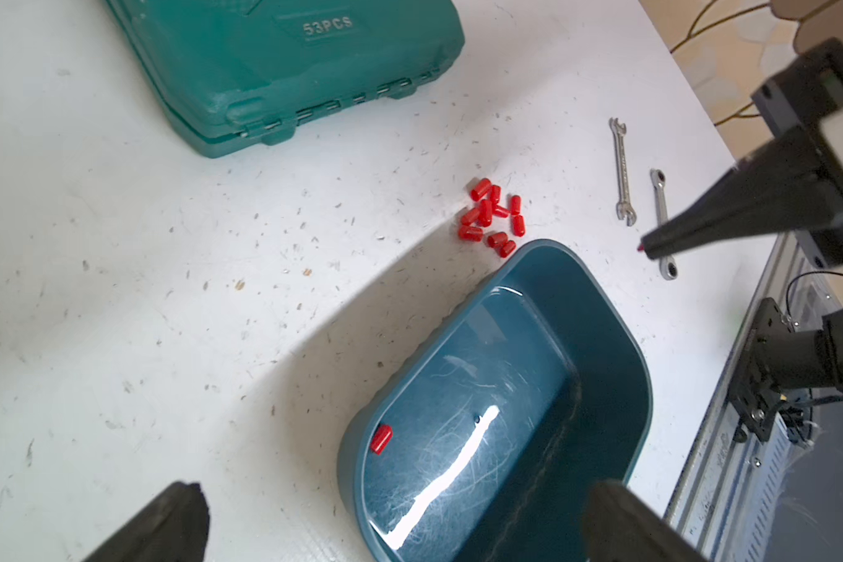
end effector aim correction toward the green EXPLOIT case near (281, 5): Left 73 mm, up 109 mm
